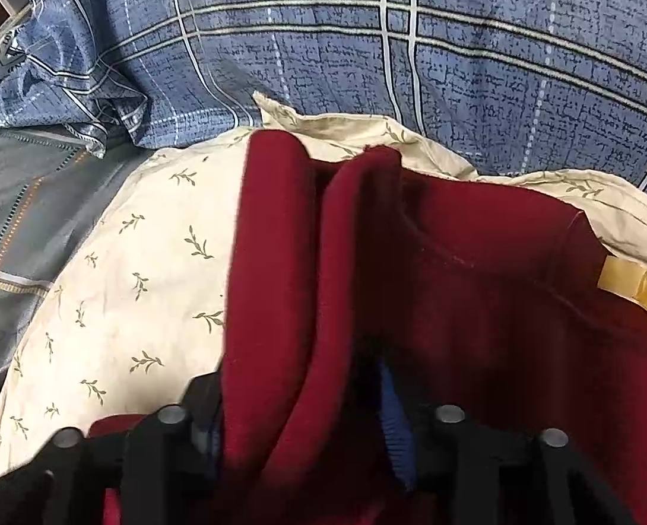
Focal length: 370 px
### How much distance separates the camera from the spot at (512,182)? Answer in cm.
around 17.9 centimeters

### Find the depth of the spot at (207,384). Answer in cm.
around 9.0 centimeters

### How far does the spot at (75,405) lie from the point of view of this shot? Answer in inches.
around 6.8 inches

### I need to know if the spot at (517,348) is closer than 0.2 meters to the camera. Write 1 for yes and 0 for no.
1

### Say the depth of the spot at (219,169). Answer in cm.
around 20.9 centimeters

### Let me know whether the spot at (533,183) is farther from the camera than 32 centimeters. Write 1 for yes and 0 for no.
0

